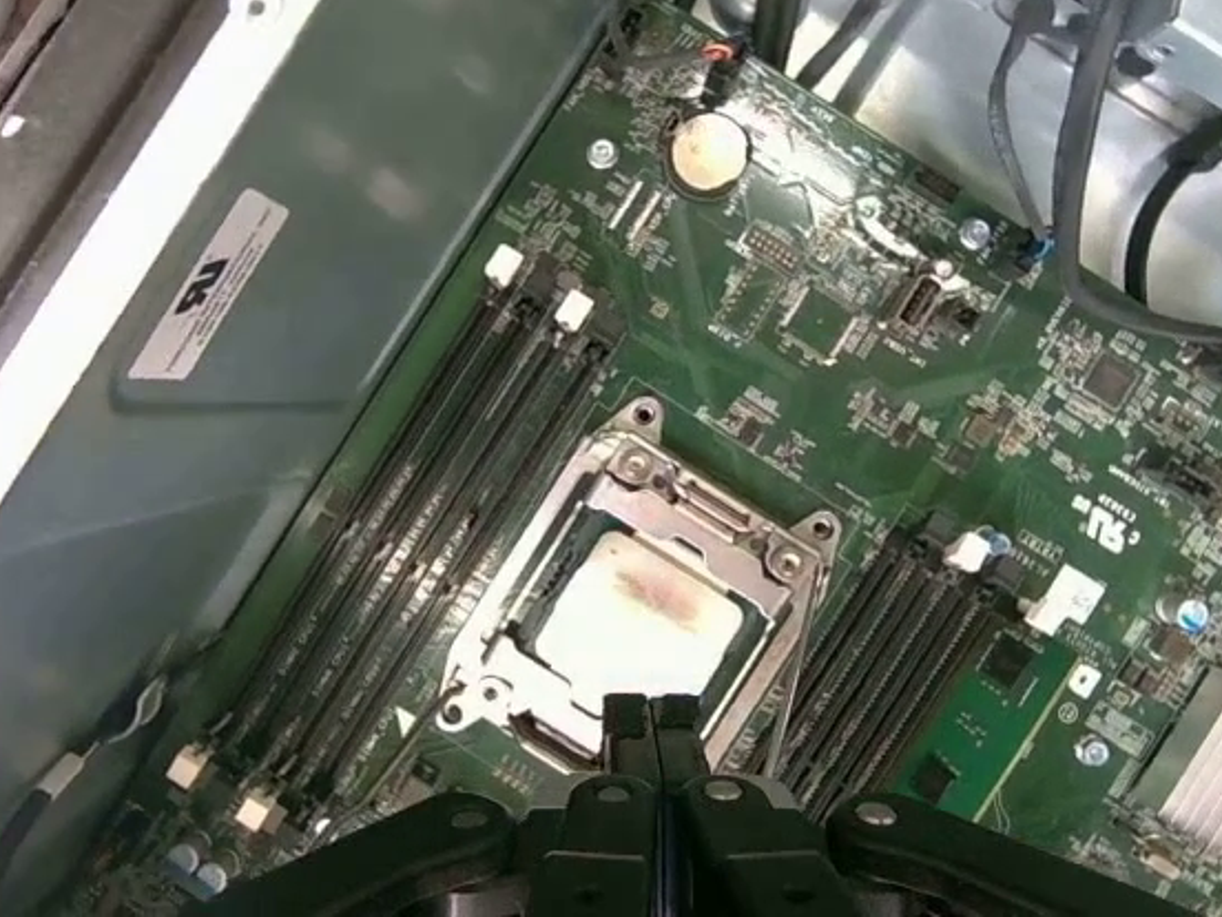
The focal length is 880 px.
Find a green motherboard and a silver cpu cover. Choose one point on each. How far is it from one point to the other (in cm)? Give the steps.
Green motherboard: at (842, 342), depth: about 23.2 cm
Silver cpu cover: at (645, 583), depth: about 22.3 cm
Offset in the image plane: about 8.1 cm
Depth offset = 23.2 - 22.3 = 0.9 cm
Total distance = sqrt(offset in the image plane^2 + depth offset^2) = sqrt(8.1^2 + 0.9^2) = 8.1 cm
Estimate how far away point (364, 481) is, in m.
0.229
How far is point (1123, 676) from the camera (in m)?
0.230
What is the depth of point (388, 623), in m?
0.229
